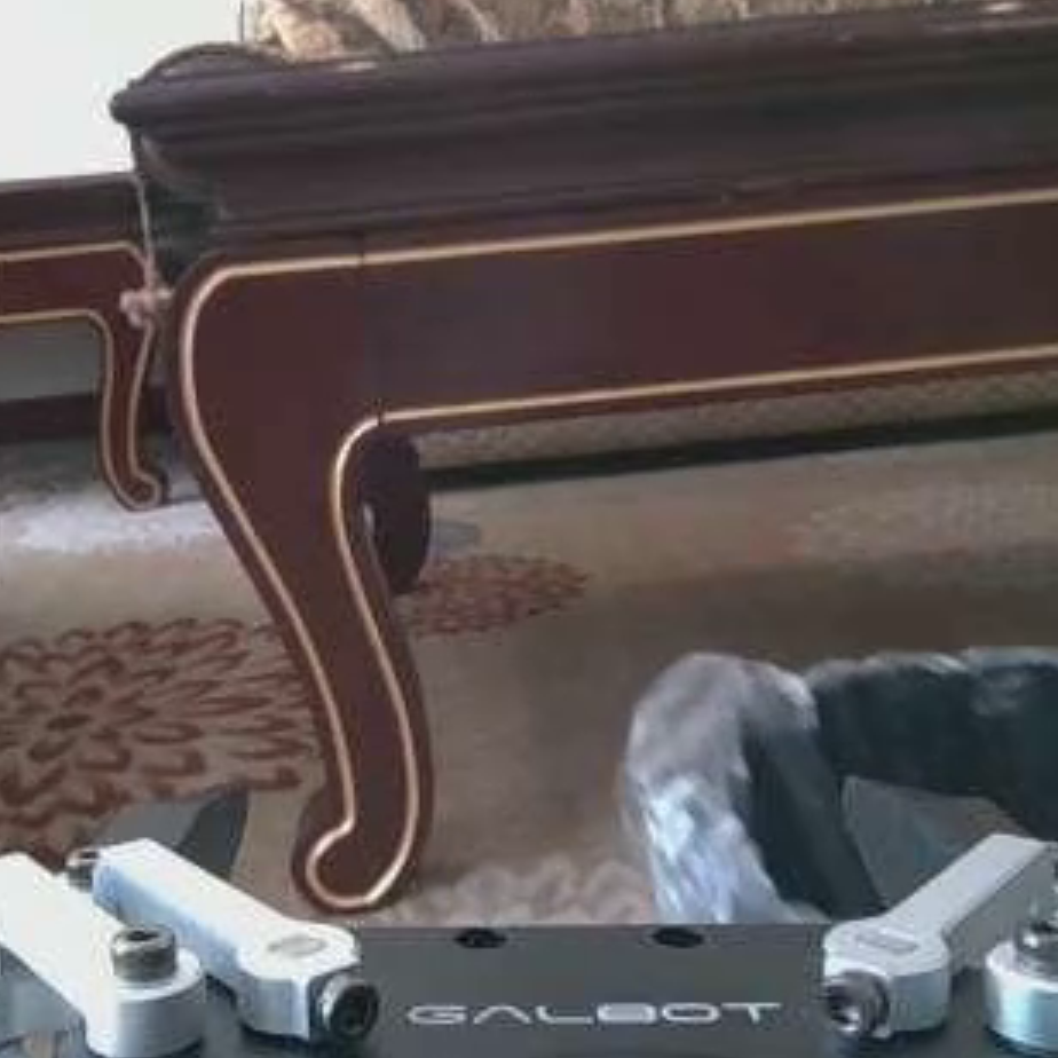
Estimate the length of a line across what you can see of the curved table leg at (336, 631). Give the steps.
Actual size ≈ 39.8 cm
Endpoints: (248, 265), (398, 887)
Apparent size = √((398 − 248)² + (887 − 265)²) = 640 px
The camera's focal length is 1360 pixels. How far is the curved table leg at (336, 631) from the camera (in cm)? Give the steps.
Distance from the camera = focal length × actual size / apparent size = 1360 × 39.8 / 640 = 84.6 cm
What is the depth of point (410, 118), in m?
0.735
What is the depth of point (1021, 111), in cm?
76.6
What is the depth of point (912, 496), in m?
1.759
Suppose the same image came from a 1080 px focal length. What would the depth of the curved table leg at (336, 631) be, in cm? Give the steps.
Distance from the camera = focal length × actual size / apparent size = 1080 × 39.8 / 640 = 67.2 cm
